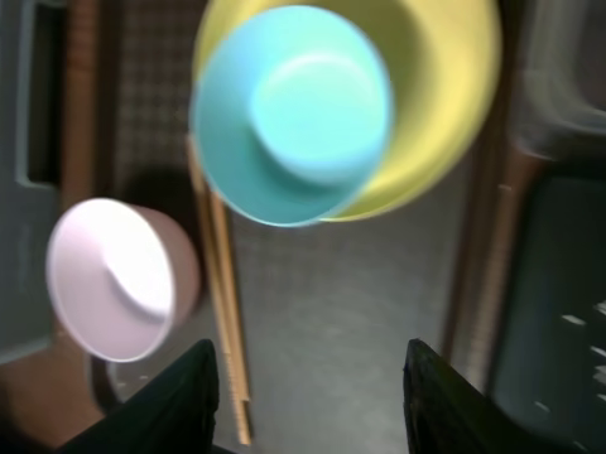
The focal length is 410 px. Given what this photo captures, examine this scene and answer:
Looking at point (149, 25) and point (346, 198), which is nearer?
point (346, 198)

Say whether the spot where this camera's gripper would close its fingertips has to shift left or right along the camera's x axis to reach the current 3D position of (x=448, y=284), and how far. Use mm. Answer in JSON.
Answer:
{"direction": "right", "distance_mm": 90}

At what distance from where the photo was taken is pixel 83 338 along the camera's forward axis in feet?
1.029

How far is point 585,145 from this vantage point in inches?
8.54

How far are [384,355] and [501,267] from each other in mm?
94

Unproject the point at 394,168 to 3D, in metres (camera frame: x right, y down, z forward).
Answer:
(0.057, -0.036, 0.252)

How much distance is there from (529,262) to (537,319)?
34mm

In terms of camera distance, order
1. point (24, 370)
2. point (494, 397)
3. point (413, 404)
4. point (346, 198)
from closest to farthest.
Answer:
point (413, 404)
point (346, 198)
point (494, 397)
point (24, 370)

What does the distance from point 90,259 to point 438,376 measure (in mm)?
322

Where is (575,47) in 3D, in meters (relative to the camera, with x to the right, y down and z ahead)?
(0.143, -0.095, 0.212)

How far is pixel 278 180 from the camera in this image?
0.279 meters

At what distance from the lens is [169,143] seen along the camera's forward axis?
317mm

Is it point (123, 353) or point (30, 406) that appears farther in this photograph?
point (30, 406)

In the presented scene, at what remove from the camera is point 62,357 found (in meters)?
0.396

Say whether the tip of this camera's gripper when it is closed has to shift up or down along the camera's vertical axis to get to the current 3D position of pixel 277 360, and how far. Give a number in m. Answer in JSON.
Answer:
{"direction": "down", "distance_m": 0.065}

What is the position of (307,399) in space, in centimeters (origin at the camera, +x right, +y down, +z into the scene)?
(0.3, 12.6, 30.0)

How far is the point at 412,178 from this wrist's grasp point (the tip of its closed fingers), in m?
0.175

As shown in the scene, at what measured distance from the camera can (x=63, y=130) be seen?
0.358 meters

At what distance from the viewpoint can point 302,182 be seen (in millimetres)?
277

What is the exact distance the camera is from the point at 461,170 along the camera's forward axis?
0.796 feet

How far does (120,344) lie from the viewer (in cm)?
31.6

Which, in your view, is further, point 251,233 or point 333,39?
point 251,233

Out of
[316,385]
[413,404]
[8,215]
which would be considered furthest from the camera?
[8,215]

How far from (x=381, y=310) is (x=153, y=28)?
27.0 cm

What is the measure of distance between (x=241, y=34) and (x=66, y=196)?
0.237 metres

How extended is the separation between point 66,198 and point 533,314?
0.379 metres

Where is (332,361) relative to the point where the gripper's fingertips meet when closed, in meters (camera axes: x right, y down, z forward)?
(0.021, 0.060, 0.194)
